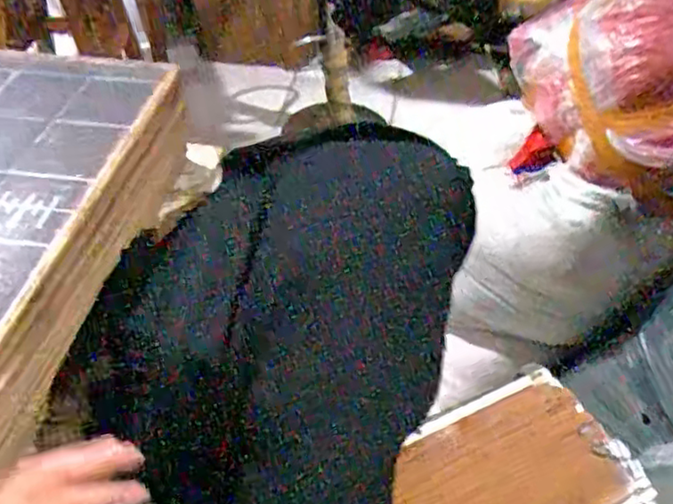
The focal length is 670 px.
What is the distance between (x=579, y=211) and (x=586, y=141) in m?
0.130

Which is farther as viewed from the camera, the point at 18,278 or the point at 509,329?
the point at 509,329

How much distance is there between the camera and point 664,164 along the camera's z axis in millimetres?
1068

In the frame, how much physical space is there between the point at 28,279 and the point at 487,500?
59.2 centimetres

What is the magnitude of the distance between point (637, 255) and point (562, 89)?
0.327 m

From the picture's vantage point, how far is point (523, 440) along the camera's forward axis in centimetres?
88.4

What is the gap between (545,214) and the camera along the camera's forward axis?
1221 millimetres

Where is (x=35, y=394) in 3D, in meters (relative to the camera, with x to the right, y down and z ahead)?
(-0.304, 0.144, 0.697)

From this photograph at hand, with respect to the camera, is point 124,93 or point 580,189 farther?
point 580,189

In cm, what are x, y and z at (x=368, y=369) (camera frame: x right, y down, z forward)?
(3.7, 13.2, 75.9)

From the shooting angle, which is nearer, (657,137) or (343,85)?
(657,137)

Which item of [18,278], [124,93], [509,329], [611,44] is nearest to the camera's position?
[18,278]

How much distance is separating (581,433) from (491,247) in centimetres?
46.8

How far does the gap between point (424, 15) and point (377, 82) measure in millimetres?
291

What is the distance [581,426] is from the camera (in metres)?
0.886

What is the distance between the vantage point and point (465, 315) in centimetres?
136.3

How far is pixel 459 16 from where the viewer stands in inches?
97.86

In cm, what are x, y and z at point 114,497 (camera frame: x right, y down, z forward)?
(-14.4, 16.0, 44.6)

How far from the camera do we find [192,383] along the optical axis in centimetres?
75.2

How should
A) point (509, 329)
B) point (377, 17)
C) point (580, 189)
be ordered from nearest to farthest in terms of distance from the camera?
point (580, 189), point (509, 329), point (377, 17)

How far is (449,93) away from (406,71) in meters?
0.229

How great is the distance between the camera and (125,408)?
2.377 feet

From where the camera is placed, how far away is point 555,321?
4.289 feet
